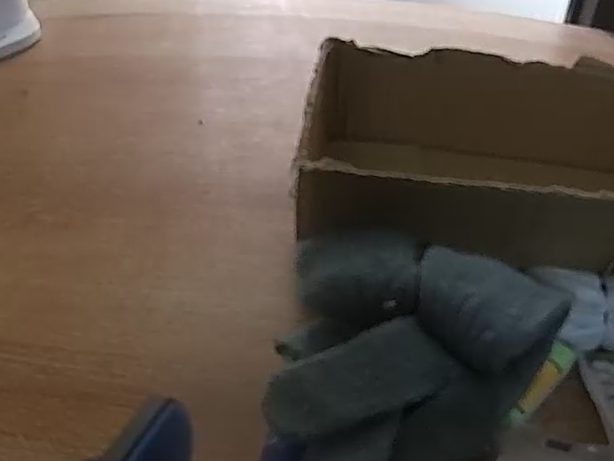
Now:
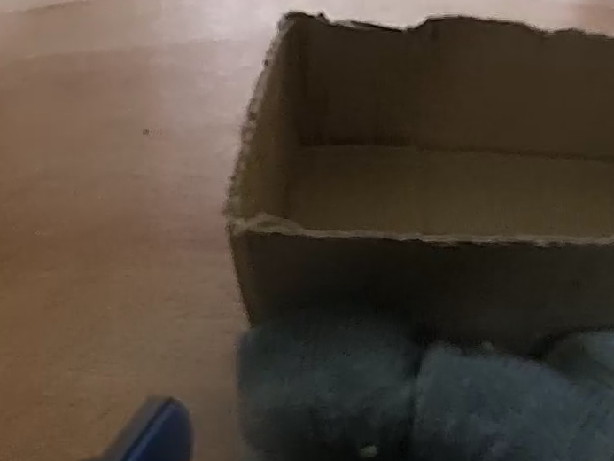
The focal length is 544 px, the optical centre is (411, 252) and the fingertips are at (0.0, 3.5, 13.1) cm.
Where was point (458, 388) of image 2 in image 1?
[450, 267]
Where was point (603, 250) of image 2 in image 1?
[547, 197]
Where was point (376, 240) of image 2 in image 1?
[400, 180]
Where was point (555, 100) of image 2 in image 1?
[524, 115]
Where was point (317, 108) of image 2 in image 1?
[344, 111]
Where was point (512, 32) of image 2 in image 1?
[493, 61]
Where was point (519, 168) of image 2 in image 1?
[496, 165]
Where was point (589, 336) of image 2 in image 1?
[542, 268]
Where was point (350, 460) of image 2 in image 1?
[376, 314]
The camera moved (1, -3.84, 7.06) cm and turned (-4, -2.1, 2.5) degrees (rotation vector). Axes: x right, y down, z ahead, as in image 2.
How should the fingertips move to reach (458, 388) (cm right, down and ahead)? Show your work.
Match in image 1: (450, 267)
Lens distortion: small
Corrected for the turn = (450, 267) rotated by (4, 2.1, -2.5) degrees = (470, 227)
Shift in y = 227 - 388 = -161 px
Pixels from centre = 227 - 252 = -25 px
Depth = (focal length * move down - pixels from centre * move ahead) / shift = (544 * (-3.84) - (-25) * 7.06) / (-161) = (-2088.96 - (-176.5)) / (-161) = -1912.46 / (-161) = 11.9 cm
Right of the camera = (x - centre x) * depth / focal length = (458 - 411) * 11.9 / 544 = 1.0 cm
Down from the camera = (y - centre y) * depth / focal length = (388 - 252) * 11.9 / 544 = 3.0 cm
From the fingertips = (right, down, depth) - fingertips = (1.0, 3.0, 11.9) - (0.0, 3.5, 13.1) = (1.0, -0.5, -1.2) cm
Would closing now pinch that exact spot? yes
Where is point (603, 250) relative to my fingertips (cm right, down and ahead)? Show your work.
Match in image 1: (547, 197)
Lens distortion: small
Corrected for the turn = (547, 197) rotated by (4, 2.1, -2.5) degrees = (566, 151)
Shift in y = 151 - 250 = -99 px
Pixels from centre = 151 - 252 = -101 px
Depth = (focal length * move down - pixels from centre * move ahead) / shift = (544 * (-3.84) - (-101) * 7.06) / (-99) = (-2088.96 - (-713.06)) / (-99) = -1375.9 / (-99) = 13.9 cm
Right of the camera ~ 5.2 cm
Down from the camera ~ 0.0 cm
From the fingertips = (right, down, depth) - fingertips = (5.2, 0.0, 13.9) - (0.0, 3.5, 13.1) = (5.2, -3.5, 0.8) cm
Would closing now pinch that exact spot? no
